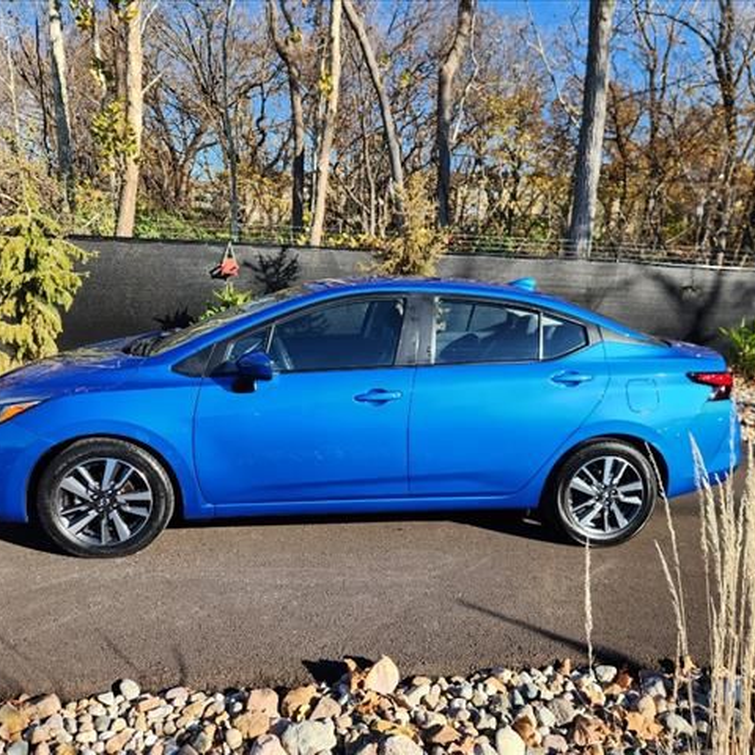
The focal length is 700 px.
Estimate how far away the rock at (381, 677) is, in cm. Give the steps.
Edges: (389, 657), (369, 691)
Real size: about 15.3 cm
Apparent size = sqrt((389 - 369)^2 + (691 - 657)^2) = 39 px
Distance from the camera = focal length * real size / apparent size = 700 * 15.3 / 39 = 274.6 cm
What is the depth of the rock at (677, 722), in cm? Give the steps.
Edges: (663, 717), (693, 733)
Real size: about 12.1 cm
Apparent size = sqrt((693 - 663)^2 + (733 - 717)^2) = 34 px
Distance from the camera = focal length * real size / apparent size = 700 * 12.1 / 34 = 249.1 cm
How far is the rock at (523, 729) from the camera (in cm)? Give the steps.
Edges: (528, 708), (528, 746)
Real size: about 13.5 cm
Apparent size = 746 - 708 = 38 px
Distance from the camera = focal length * real size / apparent size = 700 * 13.5 / 38 = 248.7 cm
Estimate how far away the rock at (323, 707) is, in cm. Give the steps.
Edges: (311, 711), (341, 711)
Real size: about 10.9 cm
Apparent size = 341 - 311 = 30 px
Distance from the camera = focal length * real size / apparent size = 700 * 10.9 / 30 = 254.3 cm
